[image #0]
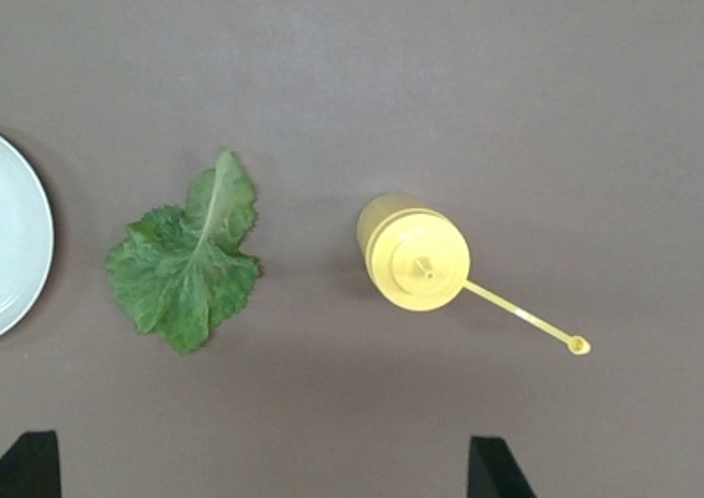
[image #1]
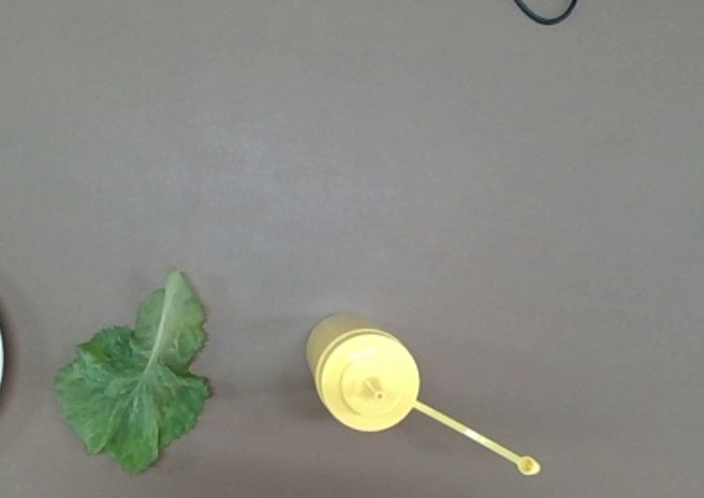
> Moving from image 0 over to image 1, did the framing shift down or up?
Up.
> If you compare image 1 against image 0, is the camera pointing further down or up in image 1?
Up.
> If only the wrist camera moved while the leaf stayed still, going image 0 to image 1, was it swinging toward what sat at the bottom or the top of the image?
The top.
